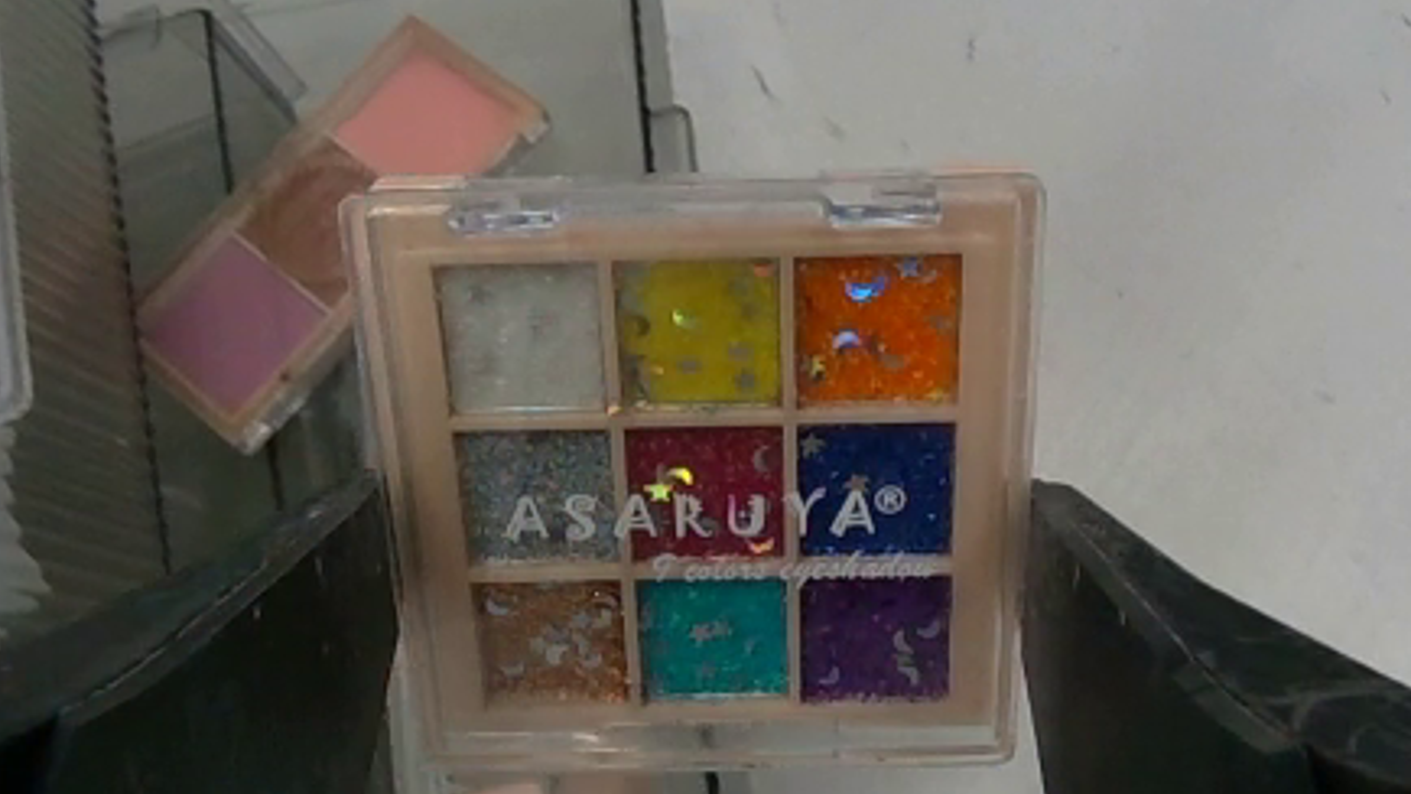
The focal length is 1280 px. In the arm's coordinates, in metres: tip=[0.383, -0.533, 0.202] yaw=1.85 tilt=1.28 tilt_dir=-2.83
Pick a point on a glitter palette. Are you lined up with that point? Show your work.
Glitter palette: at (703, 427)
Where the gripper would land if lowered straight down: (710, 510)
Offset right in the picture ≈ 0.001 m
Offset up in the picture ≈ 0.006 m
Picture right, in the arm's axes = (cos(yaw), sin(yaw)) = (cos(1.85), sin(1.85)) = (-0.276, 0.961)
Picture up, in the arm's axes = (-sin(yaw), cos(yaw)) = (-0.961, -0.276)
Move = offset right * picture right + offset up * picture up = 0.001 * (-0.276, 0.961) + 0.006 * (-0.961, -0.276) = (-0.006, -0.001) m
Goal = tip + move = (0.383, -0.533) + (-0.006, -0.001) = (0.377, -0.534) m
Distance to move = sqrt((-0.006)^2 + (-0.001)^2) = 0.006 m
Lined up (within 0.02 m)? 0.006 < 0.02, so yes
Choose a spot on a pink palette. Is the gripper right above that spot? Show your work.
Pink palette: at (248, 320)
Where the gripper would land if lowered straight down: (710, 510)
Offset right in the picture ≈ -0.125 m
Offset up in the picture ≈ 0.079 m
Picture right, in the arm's axes = (cos(yaw), sin(yaw)) = (cos(1.85), sin(1.85)) = (-0.276, 0.961)
Picture up, in the arm's axes = (-sin(yaw), cos(yaw)) = (-0.961, -0.276)
Move = offset right * picture right + offset up * picture up = -0.125 * (-0.276, 0.961) + 0.079 * (-0.961, -0.276) = (-0.041, -0.142) m
Goal = tip + move = (0.383, -0.533) + (-0.041, -0.142) = (0.342, -0.675) m
Distance to move = sqrt((-0.041)^2 + (-0.142)^2) = 0.148 m
Lined up (within 0.02 m)? 0.148 >= 0.02, so no
